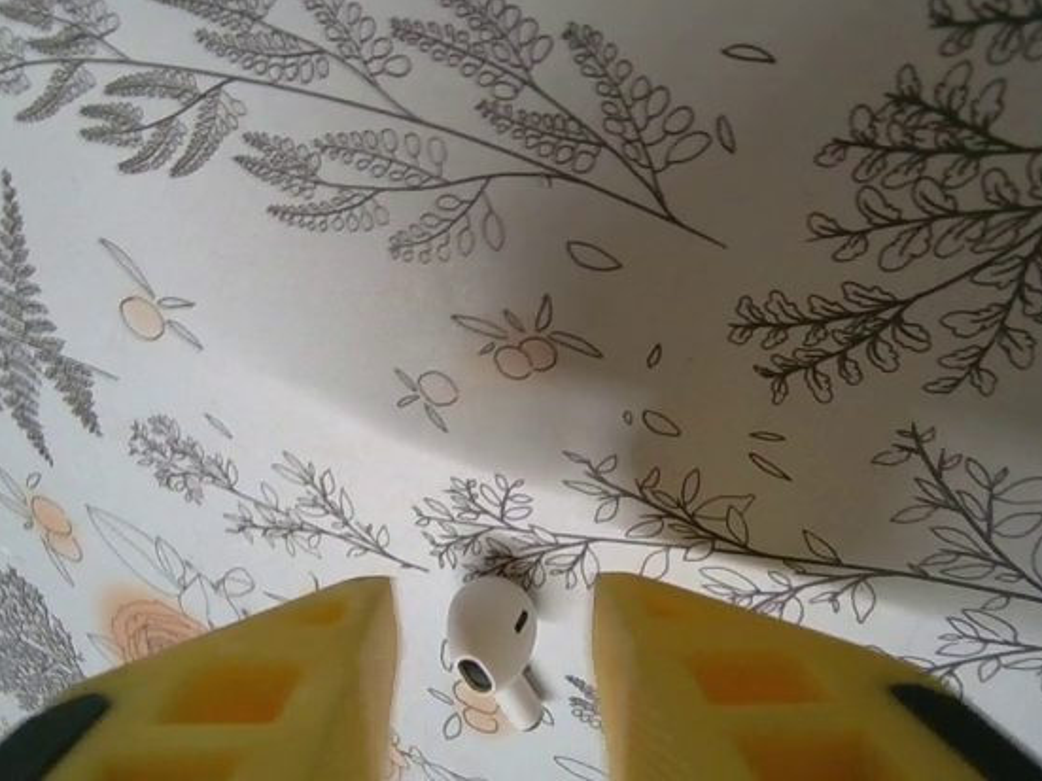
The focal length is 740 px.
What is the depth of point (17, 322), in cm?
13.2
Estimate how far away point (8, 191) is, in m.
0.118
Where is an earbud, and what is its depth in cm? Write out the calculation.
Location: (490, 619)
Edge pixels: (488, 577), (496, 699)
Size in the image = √((496 - 488)² + (699 - 577)²) = 122 px
Real size ≈ 1.7 cm
Depth = focal length × real size / size in the image = 740 × 1.7 / 122 = 10.3 cm
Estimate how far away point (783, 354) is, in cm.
8.4
